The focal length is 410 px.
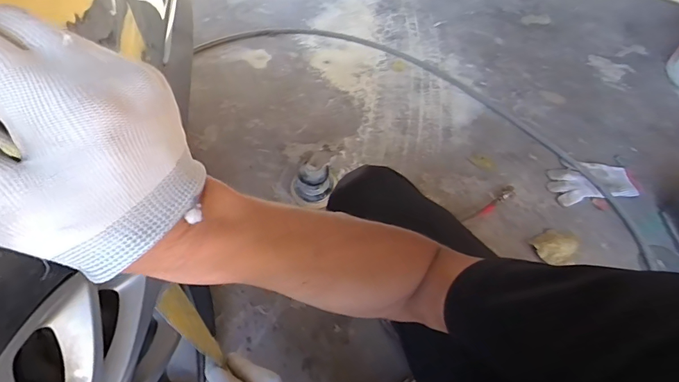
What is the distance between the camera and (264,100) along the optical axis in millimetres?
1160

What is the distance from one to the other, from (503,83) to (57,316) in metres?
1.25

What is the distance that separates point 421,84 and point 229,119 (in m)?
0.57

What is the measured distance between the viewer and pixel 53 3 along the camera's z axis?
317 millimetres

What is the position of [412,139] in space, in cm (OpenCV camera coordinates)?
(19.5, -13.9, 110.1)

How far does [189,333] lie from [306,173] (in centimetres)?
52.8

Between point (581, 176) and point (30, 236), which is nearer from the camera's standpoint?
point (30, 236)

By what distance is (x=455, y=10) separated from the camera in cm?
142.9

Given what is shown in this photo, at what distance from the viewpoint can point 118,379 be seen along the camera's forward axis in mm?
465

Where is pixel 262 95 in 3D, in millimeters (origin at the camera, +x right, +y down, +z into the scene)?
(-220, -272, 1166)

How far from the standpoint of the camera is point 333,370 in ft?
2.56

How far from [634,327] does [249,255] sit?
1.206 ft

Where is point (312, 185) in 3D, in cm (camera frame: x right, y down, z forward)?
(-6.3, -1.2, 94.4)

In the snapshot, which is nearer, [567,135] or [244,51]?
[567,135]

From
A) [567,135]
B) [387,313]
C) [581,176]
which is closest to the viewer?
[387,313]

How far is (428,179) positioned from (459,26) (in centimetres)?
61.9

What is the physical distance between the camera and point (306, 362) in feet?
2.59

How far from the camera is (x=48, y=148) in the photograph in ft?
0.49

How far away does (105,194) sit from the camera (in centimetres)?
16.0

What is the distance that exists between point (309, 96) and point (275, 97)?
0.10 m

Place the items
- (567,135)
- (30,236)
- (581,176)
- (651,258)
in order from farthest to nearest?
(567,135) > (581,176) > (651,258) > (30,236)

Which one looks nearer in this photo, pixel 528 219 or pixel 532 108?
pixel 528 219

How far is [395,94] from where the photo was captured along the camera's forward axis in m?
1.20
